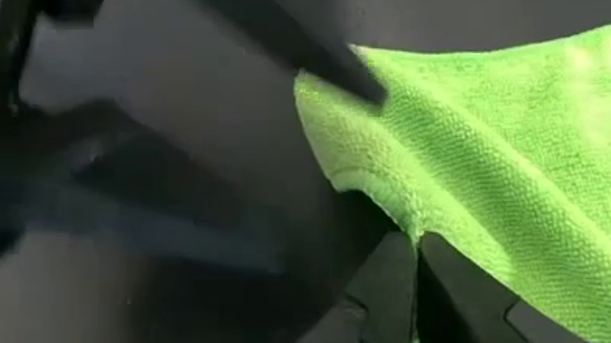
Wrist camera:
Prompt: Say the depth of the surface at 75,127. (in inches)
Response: approximately 5 inches

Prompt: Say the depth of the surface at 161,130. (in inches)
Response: approximately 9 inches

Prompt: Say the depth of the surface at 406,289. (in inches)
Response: approximately 3 inches

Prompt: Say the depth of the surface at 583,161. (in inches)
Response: approximately 7 inches

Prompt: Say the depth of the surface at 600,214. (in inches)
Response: approximately 7 inches

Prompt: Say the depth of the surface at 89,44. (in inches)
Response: approximately 11 inches

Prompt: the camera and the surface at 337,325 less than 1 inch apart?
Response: no

